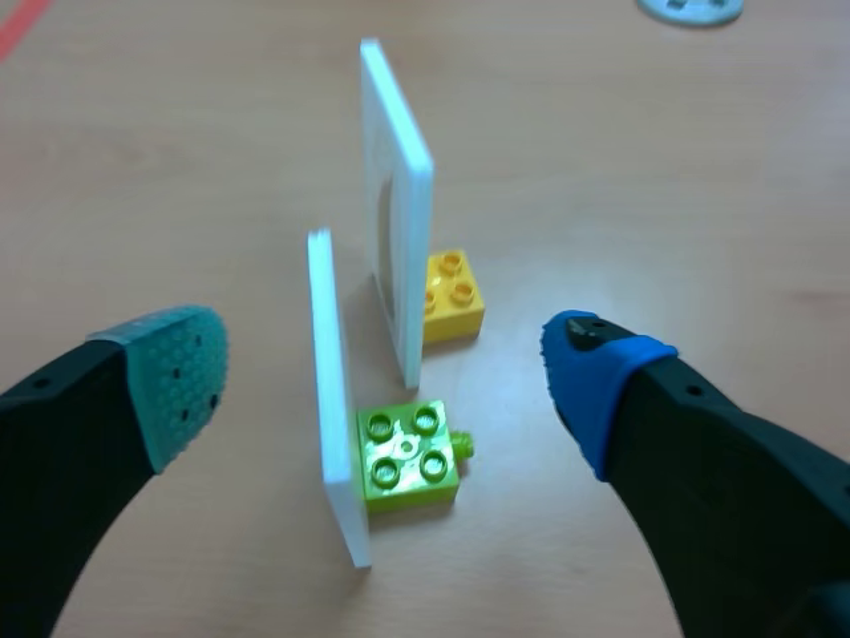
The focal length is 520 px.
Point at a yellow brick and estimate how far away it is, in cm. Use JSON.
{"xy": [453, 295], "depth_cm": 21.4}
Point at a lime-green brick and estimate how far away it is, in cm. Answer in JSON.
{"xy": [408, 457], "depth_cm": 18.3}
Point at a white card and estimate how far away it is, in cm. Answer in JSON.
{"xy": [396, 158], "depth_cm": 13.6}
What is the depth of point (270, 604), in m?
0.181
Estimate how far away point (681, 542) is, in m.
0.084
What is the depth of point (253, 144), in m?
0.304
